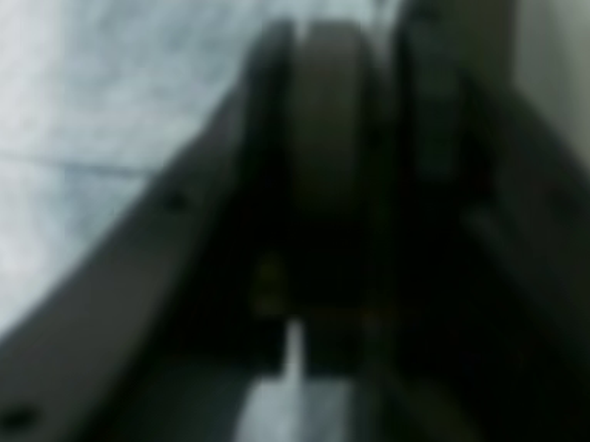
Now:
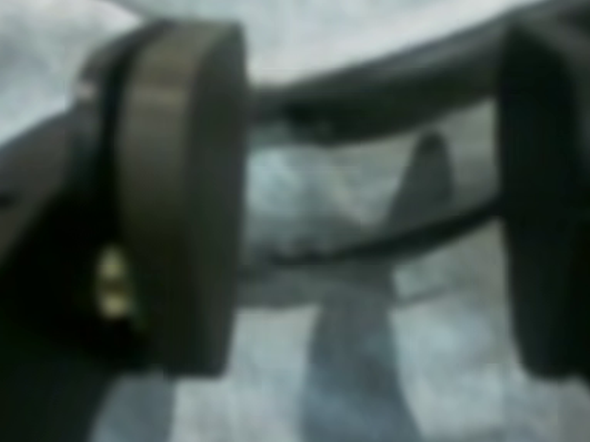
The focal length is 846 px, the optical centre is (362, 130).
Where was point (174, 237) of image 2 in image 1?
on the gripper
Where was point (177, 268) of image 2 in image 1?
on the gripper
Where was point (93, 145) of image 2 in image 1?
on the gripper
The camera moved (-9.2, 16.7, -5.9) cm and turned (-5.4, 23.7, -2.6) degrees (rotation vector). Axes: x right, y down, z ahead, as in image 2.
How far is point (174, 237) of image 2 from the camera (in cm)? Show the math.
Match in image 1: it moves with the camera, so can't triangulate
Depth: about 8.9 cm
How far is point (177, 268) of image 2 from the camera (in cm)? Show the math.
Match in image 1: it moves with the camera, so can't triangulate
Depth: about 9.1 cm
